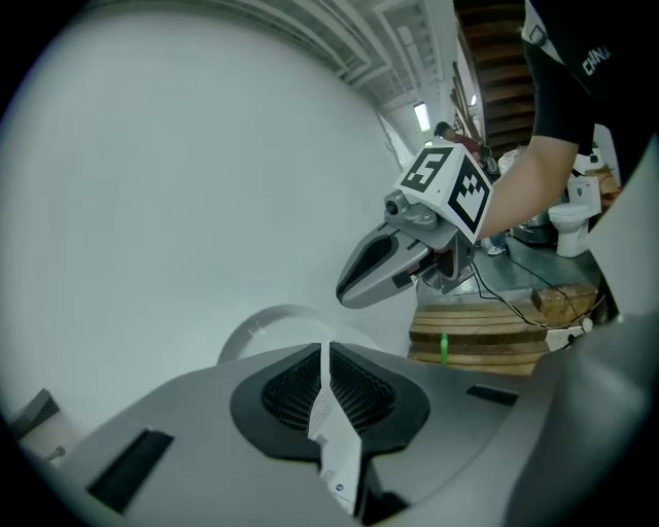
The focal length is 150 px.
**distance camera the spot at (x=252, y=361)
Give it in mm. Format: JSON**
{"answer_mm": 70}

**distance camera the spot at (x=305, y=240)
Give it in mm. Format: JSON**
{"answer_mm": 450}

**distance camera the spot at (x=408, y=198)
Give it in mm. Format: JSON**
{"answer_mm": 149}

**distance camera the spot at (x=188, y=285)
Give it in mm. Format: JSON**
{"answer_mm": 227}

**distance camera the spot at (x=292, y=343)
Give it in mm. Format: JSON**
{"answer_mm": 291}

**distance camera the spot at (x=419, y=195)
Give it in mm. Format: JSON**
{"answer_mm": 126}

